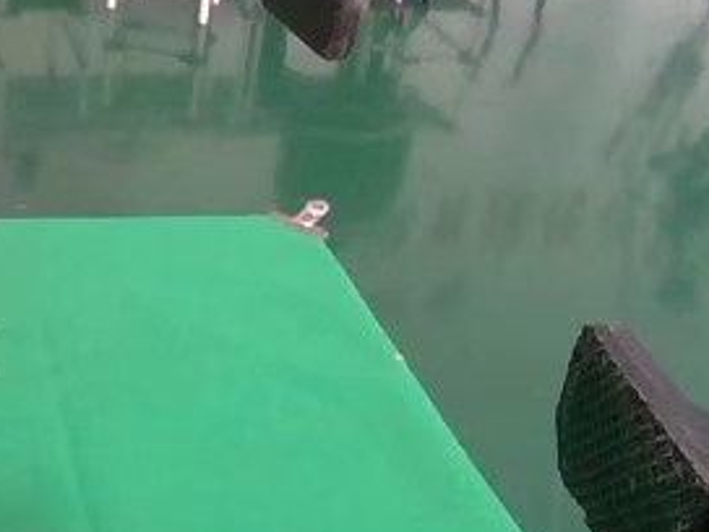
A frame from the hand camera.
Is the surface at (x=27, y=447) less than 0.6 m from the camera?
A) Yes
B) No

B) No

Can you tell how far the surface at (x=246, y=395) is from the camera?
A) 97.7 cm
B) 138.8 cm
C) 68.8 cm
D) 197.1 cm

A) 97.7 cm

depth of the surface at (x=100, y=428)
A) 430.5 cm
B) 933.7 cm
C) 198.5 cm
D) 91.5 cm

D) 91.5 cm

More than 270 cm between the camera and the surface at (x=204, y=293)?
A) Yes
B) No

B) No

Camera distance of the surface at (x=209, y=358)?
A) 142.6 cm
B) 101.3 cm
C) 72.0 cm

B) 101.3 cm

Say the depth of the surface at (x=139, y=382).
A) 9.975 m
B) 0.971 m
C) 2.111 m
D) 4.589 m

B) 0.971 m

